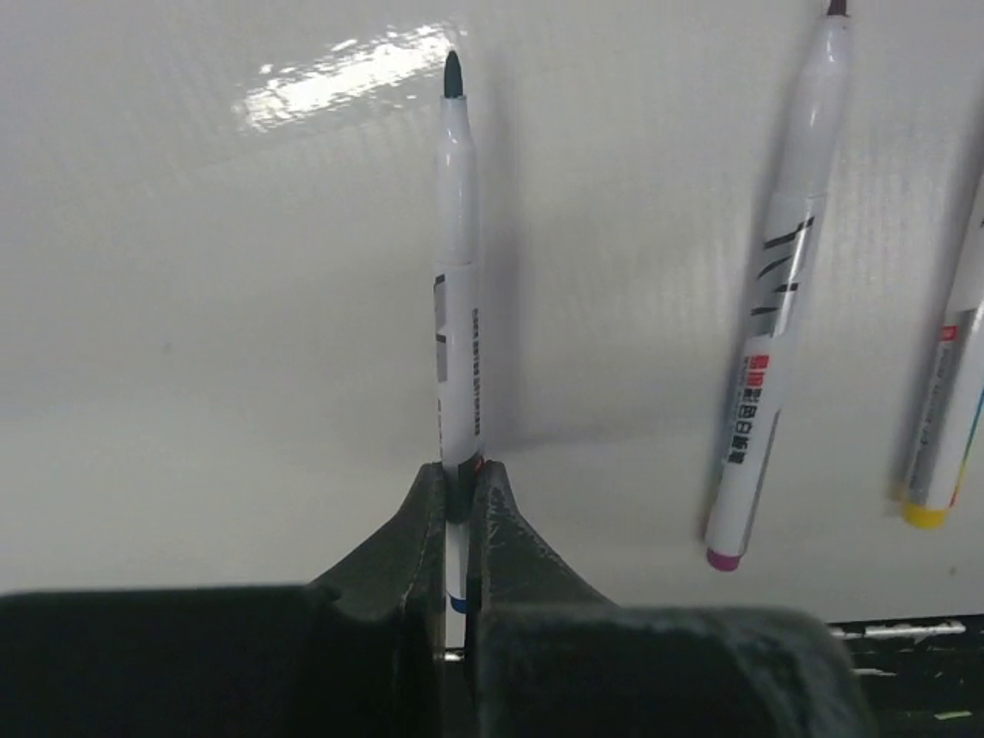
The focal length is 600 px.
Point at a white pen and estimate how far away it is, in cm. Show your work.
Pixel: (797, 203)
Edges: (756, 279), (805, 290)
Size in the image = √((805 − 756)² + (290 − 279)²) = 50 px
Real size ≈ 1.0 cm
Distance from the camera = focal length × real size ÷ size in the image = 600 × 1.0 ÷ 50 = 12.0 cm
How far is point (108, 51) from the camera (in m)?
0.121
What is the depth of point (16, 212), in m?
0.141
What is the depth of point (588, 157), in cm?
12.0
